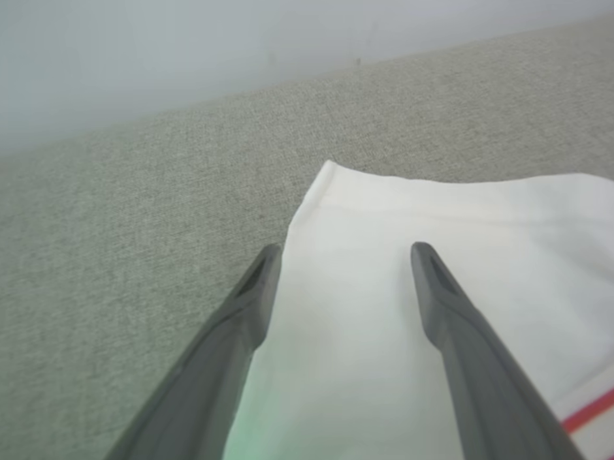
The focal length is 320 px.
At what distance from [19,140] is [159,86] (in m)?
0.138

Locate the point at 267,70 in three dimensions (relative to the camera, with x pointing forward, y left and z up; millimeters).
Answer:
(327, 38, 160)

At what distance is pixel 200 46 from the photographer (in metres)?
0.295

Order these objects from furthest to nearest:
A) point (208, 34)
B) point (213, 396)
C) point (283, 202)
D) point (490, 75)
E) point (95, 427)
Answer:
point (208, 34) → point (490, 75) → point (283, 202) → point (95, 427) → point (213, 396)

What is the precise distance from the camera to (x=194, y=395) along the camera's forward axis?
0.062 m

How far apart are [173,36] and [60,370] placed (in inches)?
10.83

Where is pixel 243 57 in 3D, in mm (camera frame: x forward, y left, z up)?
(312, 58, 163)

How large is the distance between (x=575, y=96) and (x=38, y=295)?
0.264m

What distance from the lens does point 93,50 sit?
27.4 cm

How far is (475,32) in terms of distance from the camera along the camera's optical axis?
350mm

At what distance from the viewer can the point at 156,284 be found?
0.386 feet

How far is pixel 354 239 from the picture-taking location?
0.408 ft

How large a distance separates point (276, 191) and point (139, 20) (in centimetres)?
23.1

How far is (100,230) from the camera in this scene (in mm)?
135

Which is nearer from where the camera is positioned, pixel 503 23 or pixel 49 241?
pixel 49 241

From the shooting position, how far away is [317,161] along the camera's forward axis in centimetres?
14.5

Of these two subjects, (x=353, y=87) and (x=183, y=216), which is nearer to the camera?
(x=183, y=216)

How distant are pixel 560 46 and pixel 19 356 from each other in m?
0.314

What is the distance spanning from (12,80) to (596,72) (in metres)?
0.423

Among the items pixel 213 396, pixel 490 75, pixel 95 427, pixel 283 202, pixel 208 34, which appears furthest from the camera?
pixel 208 34

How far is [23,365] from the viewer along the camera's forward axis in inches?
4.21

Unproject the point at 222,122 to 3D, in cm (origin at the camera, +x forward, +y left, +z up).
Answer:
(16.8, 4.2, 5.4)

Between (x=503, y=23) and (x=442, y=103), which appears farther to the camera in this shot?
(x=503, y=23)
